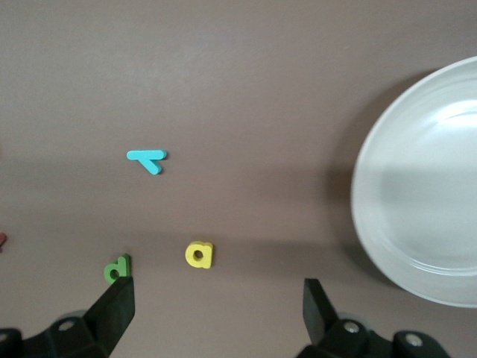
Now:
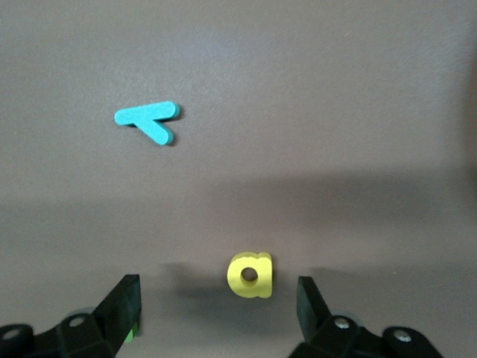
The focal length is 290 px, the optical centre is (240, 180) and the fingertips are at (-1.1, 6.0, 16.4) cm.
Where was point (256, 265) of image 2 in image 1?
[202, 249]
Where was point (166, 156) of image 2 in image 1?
[155, 181]
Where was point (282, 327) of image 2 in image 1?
[216, 286]
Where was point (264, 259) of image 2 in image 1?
[207, 247]
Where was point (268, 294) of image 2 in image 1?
[208, 267]
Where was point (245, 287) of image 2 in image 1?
[195, 261]
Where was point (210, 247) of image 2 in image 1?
[177, 236]
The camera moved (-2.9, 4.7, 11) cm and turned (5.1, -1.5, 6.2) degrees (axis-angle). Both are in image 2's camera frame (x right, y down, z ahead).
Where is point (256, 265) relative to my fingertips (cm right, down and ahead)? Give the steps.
In image 1: (202, 249)
Lens distortion: small
With the camera's turn undone = (202, 249) rotated by (-5.1, 1.5, -6.2) degrees = (218, 280)
Parallax in x = 218 - 256 = -38 px
Pixels from centre = 218 - 240 = -22 px
Depth = (focal length * move right - pixels from centre * move ahead) / parallax = (290 * (-2.9) - (-22) * 11) / (-38) = (-841 - (-242)) / (-38) = -599 / (-38) = 15.8 cm
Right of the camera = (x - centre x) * depth / focal length = (256 - 240) * 15.8 / 290 = 0.9 cm
Down from the camera = (y - centre y) * depth / focal length = (265 - 180) * 15.8 / 290 = 4.6 cm
Offset = (right, down, depth) - fingertips = (0.9, 4.6, 15.8) - (-1.1, 6.0, 16.4) = (2.0, -1.4, -0.6) cm
Between the fingers? maybe
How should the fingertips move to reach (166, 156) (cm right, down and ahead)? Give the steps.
In image 1: (155, 181)
Lens distortion: small
With the camera's turn undone = (155, 181) rotated by (-5.1, 1.5, -6.2) degrees = (165, 216)
Parallax in y = 216 - 156 = 60 px
Pixels from centre = 216 - 180 = 36 px
Depth = (focal length * move down - pixels from centre * move ahead) / parallax = (290 * 4.7 - 36 * 11) / 60 = (1363 - 396) / 60 = 967 / 60 = 16.1 cm
Right of the camera = (x - centre x) * depth / focal length = (166 - 240) * 16.1 / 290 = -4.1 cm
Down from the camera = (y - centre y) * depth / focal length = (156 - 180) * 16.1 / 290 = -1.3 cm
Offset = (right, down, depth) - fingertips = (-4.1, -1.3, 16.1) - (-1.1, 6.0, 16.4) = (-3.0, -7.3, -0.3) cm
Between the fingers? no
